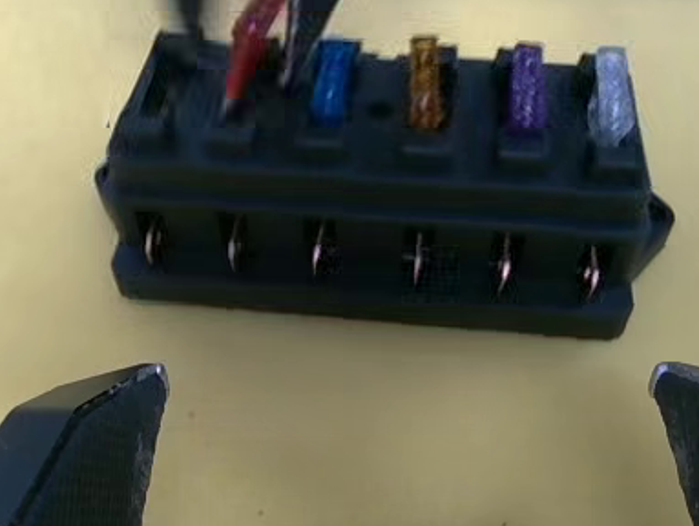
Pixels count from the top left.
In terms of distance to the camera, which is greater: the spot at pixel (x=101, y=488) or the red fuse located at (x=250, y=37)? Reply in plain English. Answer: Between the spot at pixel (x=101, y=488) and the red fuse located at (x=250, y=37), the object deeper in the scene is the red fuse located at (x=250, y=37).
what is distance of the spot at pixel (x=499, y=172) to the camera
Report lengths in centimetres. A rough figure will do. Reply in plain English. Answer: In camera coordinates, the spot at pixel (x=499, y=172) has a depth of 12 centimetres.
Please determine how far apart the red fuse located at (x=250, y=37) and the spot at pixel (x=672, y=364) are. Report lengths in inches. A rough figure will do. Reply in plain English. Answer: Measured point to point, the red fuse located at (x=250, y=37) and the spot at pixel (x=672, y=364) are 3 inches apart.
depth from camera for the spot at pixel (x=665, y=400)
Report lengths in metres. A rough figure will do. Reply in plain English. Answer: The spot at pixel (x=665, y=400) lies at roughly 0.10 metres from the camera.
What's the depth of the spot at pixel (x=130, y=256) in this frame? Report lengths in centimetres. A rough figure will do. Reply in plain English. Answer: The camera is separated from the spot at pixel (x=130, y=256) by 13 centimetres.
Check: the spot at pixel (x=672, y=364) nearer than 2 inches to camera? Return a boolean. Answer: false
